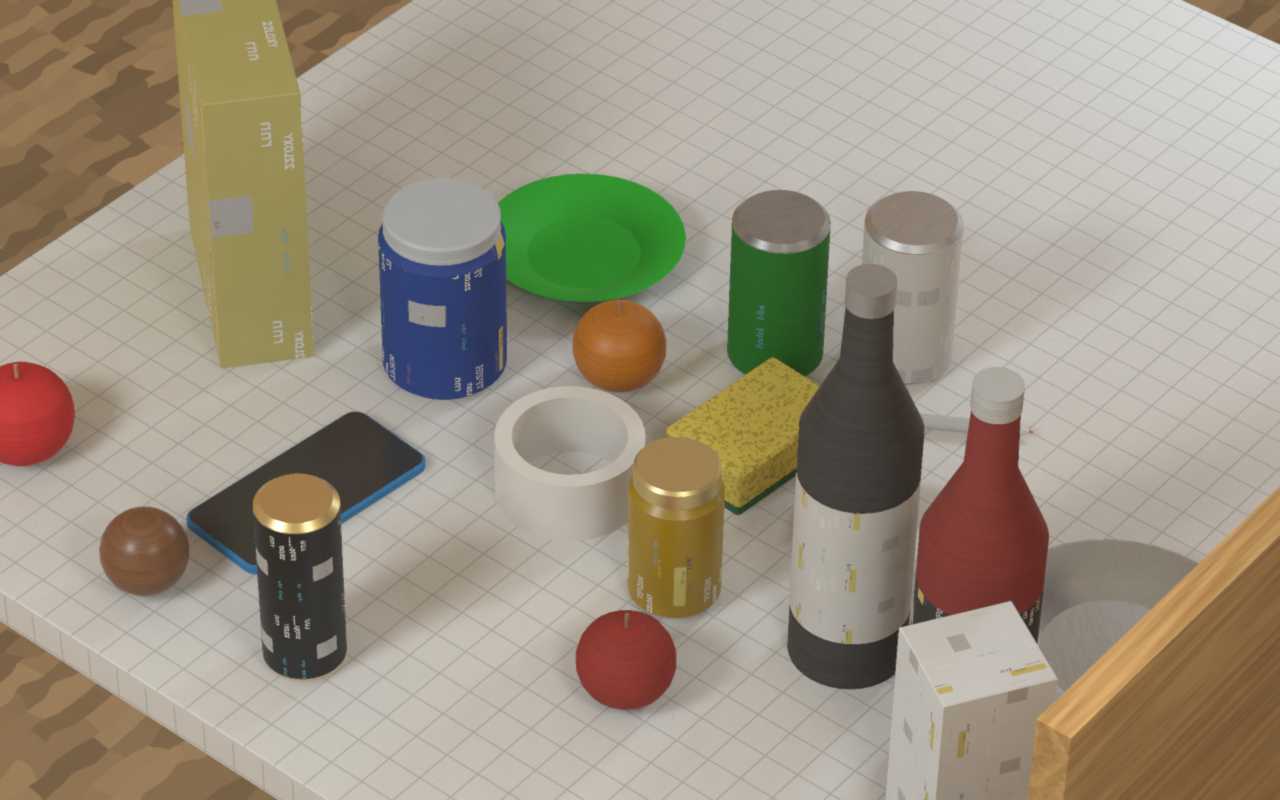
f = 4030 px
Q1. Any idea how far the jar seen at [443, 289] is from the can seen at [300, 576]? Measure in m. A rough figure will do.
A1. 0.3 meters

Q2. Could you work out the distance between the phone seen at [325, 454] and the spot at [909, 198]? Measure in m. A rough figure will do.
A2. 0.4 meters

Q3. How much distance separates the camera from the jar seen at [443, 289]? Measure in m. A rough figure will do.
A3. 2.7 meters

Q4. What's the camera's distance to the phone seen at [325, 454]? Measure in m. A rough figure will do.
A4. 2.7 meters

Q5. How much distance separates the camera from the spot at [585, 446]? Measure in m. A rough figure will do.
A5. 2.7 meters

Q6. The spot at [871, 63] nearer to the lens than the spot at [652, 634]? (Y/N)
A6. N

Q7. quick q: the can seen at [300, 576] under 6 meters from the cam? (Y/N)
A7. Y

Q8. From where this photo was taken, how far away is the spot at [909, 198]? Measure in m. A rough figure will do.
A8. 2.7 meters

